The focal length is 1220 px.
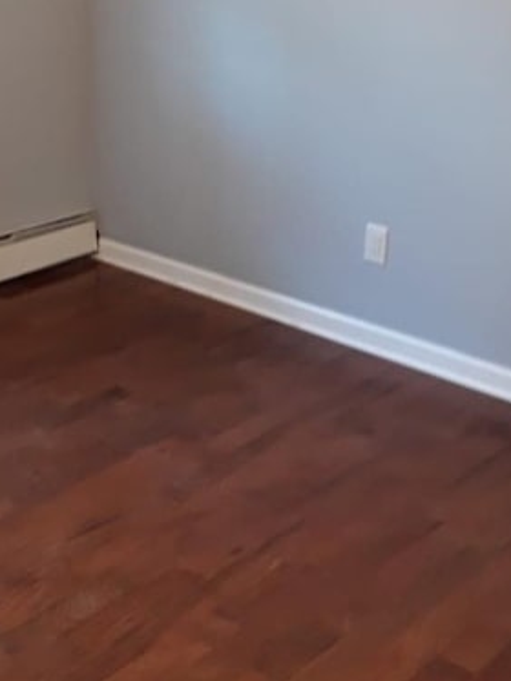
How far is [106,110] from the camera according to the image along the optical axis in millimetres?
4076

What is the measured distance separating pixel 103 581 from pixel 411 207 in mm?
1437

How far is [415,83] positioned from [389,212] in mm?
384

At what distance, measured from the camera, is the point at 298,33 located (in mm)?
3463

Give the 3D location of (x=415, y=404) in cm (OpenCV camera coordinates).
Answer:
(42, 17, 330)

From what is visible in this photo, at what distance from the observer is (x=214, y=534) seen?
2682 mm

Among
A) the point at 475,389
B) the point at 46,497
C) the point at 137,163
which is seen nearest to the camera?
the point at 46,497

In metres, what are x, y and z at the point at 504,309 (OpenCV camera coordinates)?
(0.66, -0.09, 3.29)

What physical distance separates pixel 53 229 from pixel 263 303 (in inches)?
32.0

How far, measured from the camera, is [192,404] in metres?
3.24

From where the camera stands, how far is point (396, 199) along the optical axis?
3.42m

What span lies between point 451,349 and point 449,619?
3.69 ft

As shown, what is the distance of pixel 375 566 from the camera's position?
2.61 meters

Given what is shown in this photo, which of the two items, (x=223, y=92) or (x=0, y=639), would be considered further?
(x=223, y=92)

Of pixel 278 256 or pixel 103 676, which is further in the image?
pixel 278 256

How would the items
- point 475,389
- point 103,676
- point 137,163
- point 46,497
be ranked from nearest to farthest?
point 103,676 → point 46,497 → point 475,389 → point 137,163

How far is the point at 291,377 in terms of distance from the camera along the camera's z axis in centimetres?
342

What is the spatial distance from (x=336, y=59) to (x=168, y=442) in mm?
1192

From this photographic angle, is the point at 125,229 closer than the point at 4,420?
No

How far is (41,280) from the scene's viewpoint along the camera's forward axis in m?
4.04

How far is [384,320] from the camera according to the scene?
356 centimetres

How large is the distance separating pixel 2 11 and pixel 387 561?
2.14m

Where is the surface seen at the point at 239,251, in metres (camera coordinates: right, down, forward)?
(-0.05, -0.28, 3.85)
